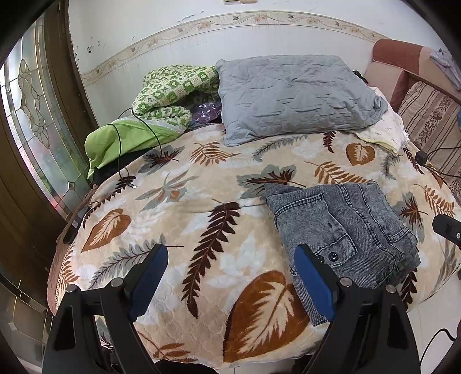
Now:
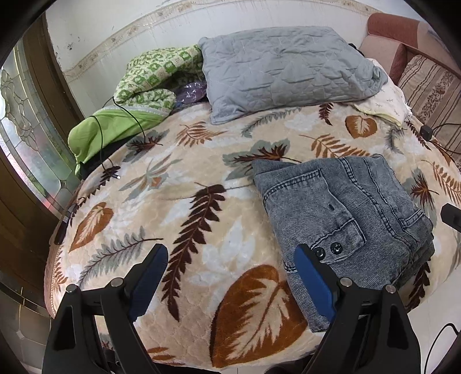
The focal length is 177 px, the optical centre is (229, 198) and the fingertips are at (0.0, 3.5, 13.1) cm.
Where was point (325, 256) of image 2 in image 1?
[324, 263]
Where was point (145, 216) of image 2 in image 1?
[166, 226]
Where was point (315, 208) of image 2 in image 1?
[316, 225]
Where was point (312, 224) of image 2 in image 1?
[314, 238]
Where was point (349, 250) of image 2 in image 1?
[343, 258]
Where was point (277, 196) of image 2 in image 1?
[286, 215]
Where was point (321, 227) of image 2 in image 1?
[321, 240]
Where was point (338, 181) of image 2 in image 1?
[337, 204]
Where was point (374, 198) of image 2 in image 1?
[365, 217]
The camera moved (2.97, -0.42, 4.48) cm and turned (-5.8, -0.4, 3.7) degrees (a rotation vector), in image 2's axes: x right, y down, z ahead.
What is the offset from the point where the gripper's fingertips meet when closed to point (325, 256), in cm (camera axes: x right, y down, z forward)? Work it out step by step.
In image 1: (324, 263)
Lens distortion: too large to triangulate
Depth ≈ 15.4 cm
Right of the camera ≈ 9.7 cm
Down from the camera ≈ 6.0 cm
Offset = (right, down, depth) - fingertips = (9.7, 6.0, 15.4) - (0.0, 3.5, 13.1) = (9.7, 2.5, 2.3) cm
Between the fingers? no
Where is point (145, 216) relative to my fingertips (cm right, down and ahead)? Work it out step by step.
In image 1: (166, 226)
Lens distortion: too large to triangulate
Depth ≈ 29.1 cm
Right of the camera ≈ -15.0 cm
Down from the camera ≈ 3.4 cm
Offset = (right, down, depth) - fingertips = (-15.0, 3.4, 29.1) - (0.0, 3.5, 13.1) = (-15.0, -0.1, 16.0) cm
Between the fingers? no
